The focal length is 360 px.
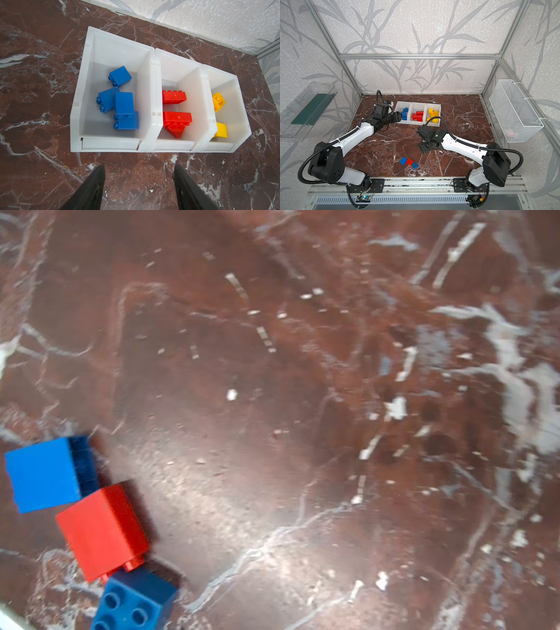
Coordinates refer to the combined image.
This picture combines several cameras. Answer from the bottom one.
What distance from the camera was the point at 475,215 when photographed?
0.164m

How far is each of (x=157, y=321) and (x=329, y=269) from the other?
0.092 meters

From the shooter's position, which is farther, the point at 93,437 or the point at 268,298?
the point at 93,437

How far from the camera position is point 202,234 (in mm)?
190

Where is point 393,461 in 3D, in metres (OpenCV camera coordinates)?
(0.057, 0.019, 0.174)

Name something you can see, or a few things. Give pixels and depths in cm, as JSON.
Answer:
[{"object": "marble table", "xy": [352, 343], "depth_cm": 17.7}, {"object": "red brick", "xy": [101, 531], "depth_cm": 18.9}]

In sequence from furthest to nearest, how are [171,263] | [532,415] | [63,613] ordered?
[63,613] → [171,263] → [532,415]

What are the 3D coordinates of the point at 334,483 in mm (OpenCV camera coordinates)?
(28, 31, 180)

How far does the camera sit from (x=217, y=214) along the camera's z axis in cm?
18.8

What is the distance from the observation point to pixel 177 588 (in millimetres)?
198

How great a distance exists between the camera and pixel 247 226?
0.185 meters

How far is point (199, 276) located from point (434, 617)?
20.1 centimetres

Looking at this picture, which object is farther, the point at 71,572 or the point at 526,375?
the point at 71,572

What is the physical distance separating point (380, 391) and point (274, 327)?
0.198 feet

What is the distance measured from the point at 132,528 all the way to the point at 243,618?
7.5 centimetres

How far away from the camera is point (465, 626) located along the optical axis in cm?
16.9

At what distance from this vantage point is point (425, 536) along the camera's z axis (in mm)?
172

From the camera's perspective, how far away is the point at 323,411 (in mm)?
181
